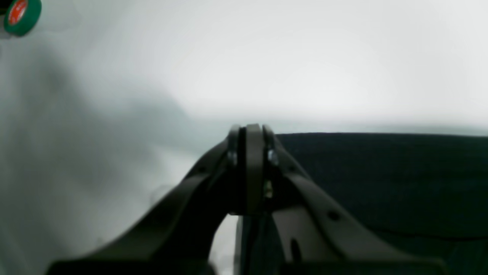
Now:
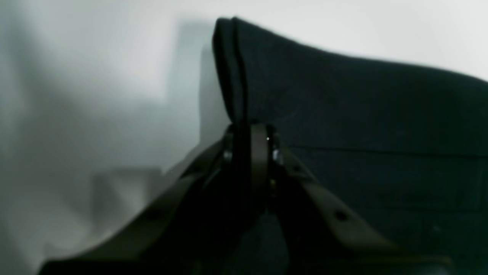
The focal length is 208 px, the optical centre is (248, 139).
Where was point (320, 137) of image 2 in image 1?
[311, 163]
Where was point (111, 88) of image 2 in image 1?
[156, 140]
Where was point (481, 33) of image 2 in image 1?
[452, 54]
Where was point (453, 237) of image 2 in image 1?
[444, 240]
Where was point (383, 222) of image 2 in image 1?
[374, 229]
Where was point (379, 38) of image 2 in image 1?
[356, 74]
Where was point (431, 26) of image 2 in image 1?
[401, 57]
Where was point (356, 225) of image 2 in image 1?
on the gripper
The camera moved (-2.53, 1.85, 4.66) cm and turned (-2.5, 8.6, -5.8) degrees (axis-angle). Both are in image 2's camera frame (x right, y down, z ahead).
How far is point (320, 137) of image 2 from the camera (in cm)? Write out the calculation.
Same point in image 1: (311, 163)
Lens distortion: small
Corrected for the turn = (311, 163) rotated by (2.5, -8.6, 5.8) degrees = (276, 158)
Parallax in x = 276 - 320 = -44 px
Pixels from centre = 276 - 248 = 28 px
Depth = (focal length * move right - pixels from centre * move ahead) / parallax = (208 * (-2.53) - 28 * 4.66) / (-44) = (-526.24 - 130.48) / (-44) = -656.72 / (-44) = 14.9 cm
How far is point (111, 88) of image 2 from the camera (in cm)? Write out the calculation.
Same point in image 1: (156, 140)
Lens distortion: small
Corrected for the turn = (156, 140) rotated by (2.5, -8.6, 5.8) degrees = (116, 119)
Parallax in y = 119 - 88 = 31 px
Pixels from centre = 119 - 139 = -20 px
Depth = (focal length * move down - pixels from centre * move ahead) / parallax = (208 * 1.85 - (-20) * 4.66) / 31 = (384.8 - (-93.2)) / 31 = 478 / 31 = 15.4 cm
